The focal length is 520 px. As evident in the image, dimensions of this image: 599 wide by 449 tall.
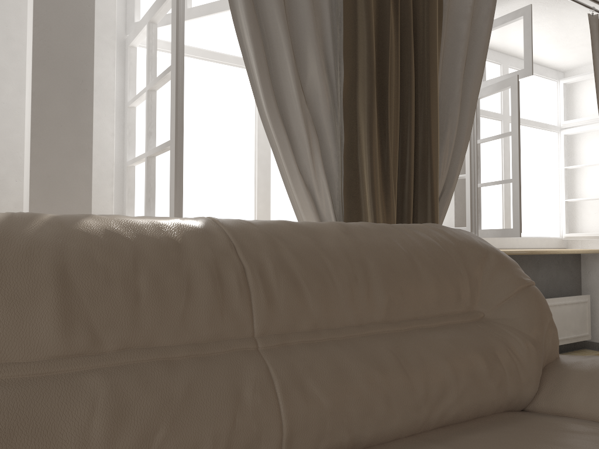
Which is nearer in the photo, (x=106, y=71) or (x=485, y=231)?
(x=106, y=71)

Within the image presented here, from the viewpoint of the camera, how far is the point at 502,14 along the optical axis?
3.30m

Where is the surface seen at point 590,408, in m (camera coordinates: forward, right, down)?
(1.13, 0.64, 0.40)

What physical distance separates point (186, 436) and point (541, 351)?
35.5 inches

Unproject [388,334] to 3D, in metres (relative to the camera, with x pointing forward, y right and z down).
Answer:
(1.07, 0.18, 0.23)

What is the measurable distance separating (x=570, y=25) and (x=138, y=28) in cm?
283

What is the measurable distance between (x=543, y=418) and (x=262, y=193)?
191 centimetres

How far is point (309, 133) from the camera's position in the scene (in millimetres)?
1933

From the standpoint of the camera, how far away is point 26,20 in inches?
82.3

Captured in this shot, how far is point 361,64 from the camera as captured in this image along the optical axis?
1972mm

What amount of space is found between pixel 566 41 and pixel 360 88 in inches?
101

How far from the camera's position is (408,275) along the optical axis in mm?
1174

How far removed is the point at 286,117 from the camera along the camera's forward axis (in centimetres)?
194

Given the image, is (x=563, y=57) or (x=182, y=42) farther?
(x=563, y=57)

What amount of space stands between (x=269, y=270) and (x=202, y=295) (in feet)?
0.50

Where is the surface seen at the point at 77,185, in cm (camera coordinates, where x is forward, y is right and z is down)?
(184, -79, -14)

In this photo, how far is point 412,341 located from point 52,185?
1354mm

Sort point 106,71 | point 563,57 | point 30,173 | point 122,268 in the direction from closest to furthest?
point 122,268 → point 30,173 → point 106,71 → point 563,57

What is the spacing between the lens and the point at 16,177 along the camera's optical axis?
2.05m

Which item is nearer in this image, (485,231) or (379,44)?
(379,44)

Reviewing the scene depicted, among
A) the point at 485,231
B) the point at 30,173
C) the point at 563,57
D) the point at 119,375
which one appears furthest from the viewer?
the point at 563,57

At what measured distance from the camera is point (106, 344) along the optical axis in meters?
0.79

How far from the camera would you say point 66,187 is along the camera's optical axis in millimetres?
1815
